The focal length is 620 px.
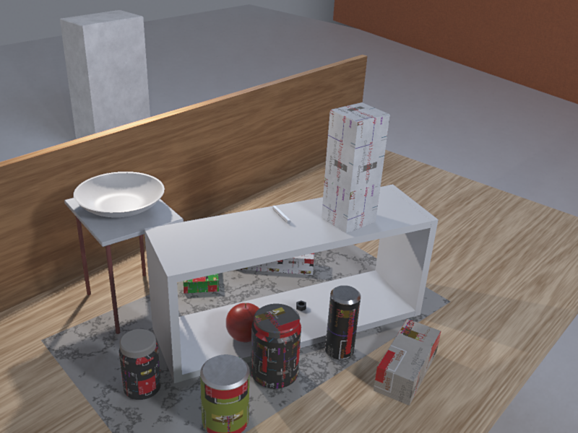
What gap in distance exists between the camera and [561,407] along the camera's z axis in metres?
1.846

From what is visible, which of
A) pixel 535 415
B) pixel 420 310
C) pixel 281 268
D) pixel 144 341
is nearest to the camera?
pixel 144 341

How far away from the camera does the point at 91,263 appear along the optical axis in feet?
4.453

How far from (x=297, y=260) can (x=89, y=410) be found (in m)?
0.523

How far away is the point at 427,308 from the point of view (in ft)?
4.115

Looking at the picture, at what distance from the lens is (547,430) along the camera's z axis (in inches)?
69.52

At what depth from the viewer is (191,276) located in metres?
0.954

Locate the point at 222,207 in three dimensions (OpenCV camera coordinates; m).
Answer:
(-0.175, -0.024, 1.630)

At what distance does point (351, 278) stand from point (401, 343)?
26.1 cm

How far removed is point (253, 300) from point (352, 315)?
24.7 cm

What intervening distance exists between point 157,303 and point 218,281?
212 mm

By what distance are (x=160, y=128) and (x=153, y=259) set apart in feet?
1.452

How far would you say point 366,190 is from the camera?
41.50 inches

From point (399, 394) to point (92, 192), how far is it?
25.86 inches

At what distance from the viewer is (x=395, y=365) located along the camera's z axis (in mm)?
1026

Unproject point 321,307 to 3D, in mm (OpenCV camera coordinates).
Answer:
(65, 181, 1218)

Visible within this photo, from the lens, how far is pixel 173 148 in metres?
1.422

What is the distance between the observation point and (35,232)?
1.220 metres

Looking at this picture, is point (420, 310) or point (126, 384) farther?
point (420, 310)

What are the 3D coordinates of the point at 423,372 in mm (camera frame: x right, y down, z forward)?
(229, 268, 1055)

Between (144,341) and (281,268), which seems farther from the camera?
(281,268)

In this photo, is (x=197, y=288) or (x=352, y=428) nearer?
(x=352, y=428)

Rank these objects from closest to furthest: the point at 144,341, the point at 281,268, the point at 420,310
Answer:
the point at 144,341
the point at 420,310
the point at 281,268
